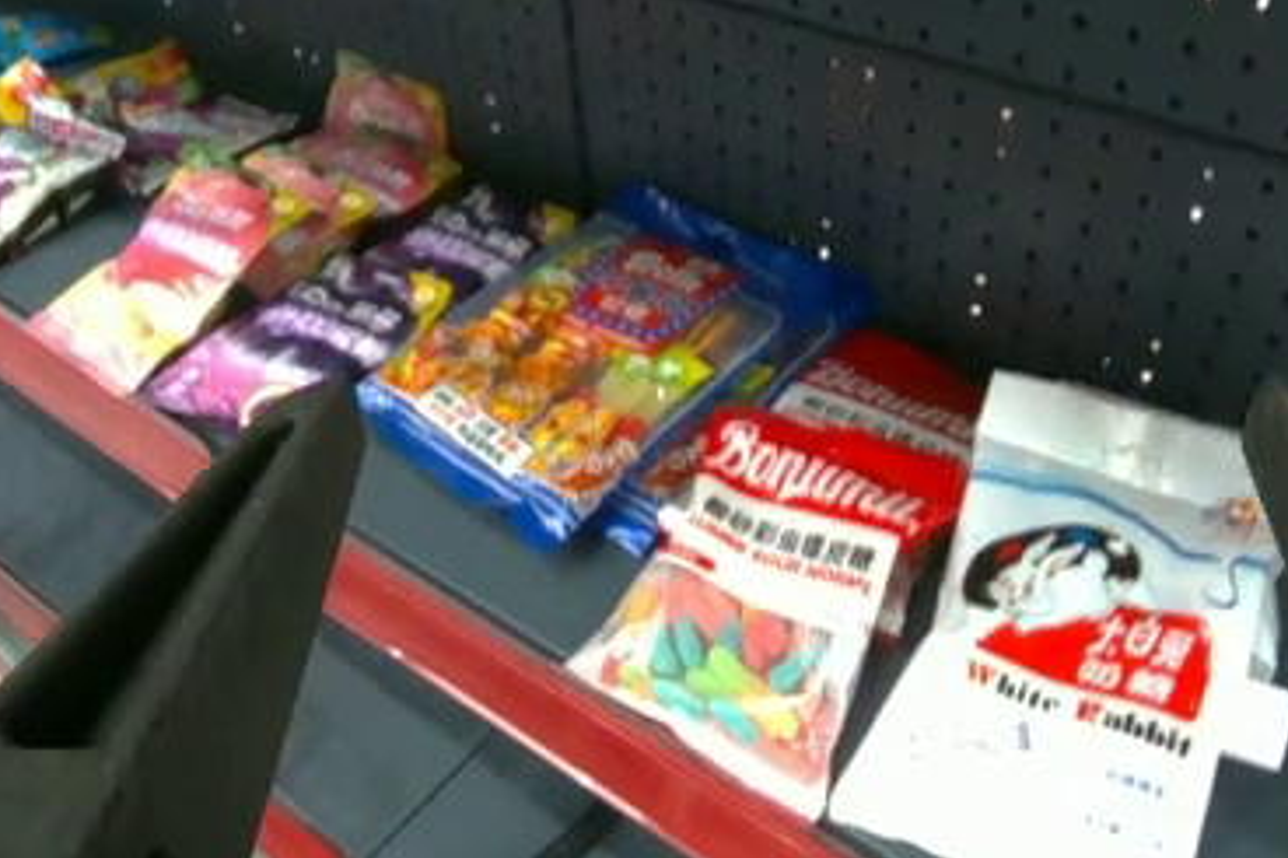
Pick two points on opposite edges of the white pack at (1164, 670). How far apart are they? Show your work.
Actual size ≈ 14.2 cm
Opposite edges: (943, 595), (1287, 713)
Apparent size = √((1287 - 943)² + (713 - 595)²) = 364 px
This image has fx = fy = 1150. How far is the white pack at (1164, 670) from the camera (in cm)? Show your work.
Depth = focal length × actual size / apparent size = 1150 × 14.2 / 364 = 44.9 cm
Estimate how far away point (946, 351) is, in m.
0.673
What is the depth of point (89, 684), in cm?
8.3
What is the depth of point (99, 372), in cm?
66.8
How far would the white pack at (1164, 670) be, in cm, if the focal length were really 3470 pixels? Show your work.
Depth = focal length × actual size / apparent size = 3470 × 14.2 / 364 = 135.4 cm
